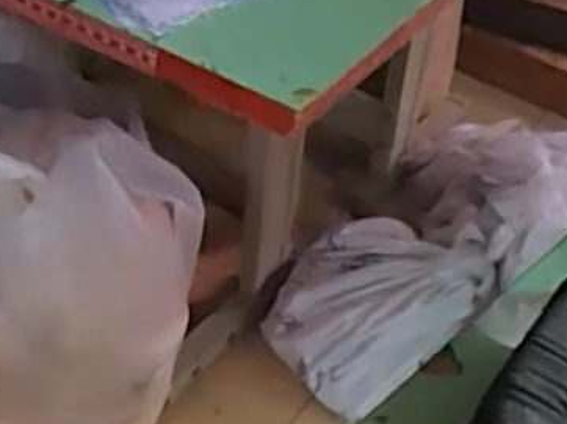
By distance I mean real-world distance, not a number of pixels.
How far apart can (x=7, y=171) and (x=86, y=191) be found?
11.6 cm

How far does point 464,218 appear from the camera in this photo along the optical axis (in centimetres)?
170.8

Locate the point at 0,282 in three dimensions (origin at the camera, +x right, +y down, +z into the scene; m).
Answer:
(-0.392, 0.097, 1.306)

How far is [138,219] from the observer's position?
1.25 m

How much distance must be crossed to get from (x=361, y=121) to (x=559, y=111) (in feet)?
1.74

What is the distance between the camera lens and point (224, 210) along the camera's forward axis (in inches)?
72.74

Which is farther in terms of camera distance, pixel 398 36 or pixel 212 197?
pixel 212 197

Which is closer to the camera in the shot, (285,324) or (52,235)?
(52,235)

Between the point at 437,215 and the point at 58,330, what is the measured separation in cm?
79.6

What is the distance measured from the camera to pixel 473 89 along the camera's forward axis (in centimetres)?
223.4

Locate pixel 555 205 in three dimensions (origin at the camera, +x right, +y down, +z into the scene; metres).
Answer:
(0.447, -0.009, 1.626)

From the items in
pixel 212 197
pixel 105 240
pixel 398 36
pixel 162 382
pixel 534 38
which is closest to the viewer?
pixel 398 36

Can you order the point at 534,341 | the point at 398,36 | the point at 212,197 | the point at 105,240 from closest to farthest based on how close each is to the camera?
the point at 534,341
the point at 398,36
the point at 105,240
the point at 212,197

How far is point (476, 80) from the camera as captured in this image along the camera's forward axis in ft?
7.37

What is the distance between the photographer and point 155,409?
1473mm

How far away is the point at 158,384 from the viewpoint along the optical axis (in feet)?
4.75

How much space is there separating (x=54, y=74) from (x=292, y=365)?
613 millimetres

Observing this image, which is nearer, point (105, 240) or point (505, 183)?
point (105, 240)

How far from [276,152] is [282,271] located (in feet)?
0.71

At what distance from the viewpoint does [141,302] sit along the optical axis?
4.272 ft

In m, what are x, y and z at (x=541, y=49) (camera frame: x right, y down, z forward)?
(0.554, -0.350, 2.143)

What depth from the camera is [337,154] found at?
218.1 cm

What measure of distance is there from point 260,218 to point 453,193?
1.183 ft
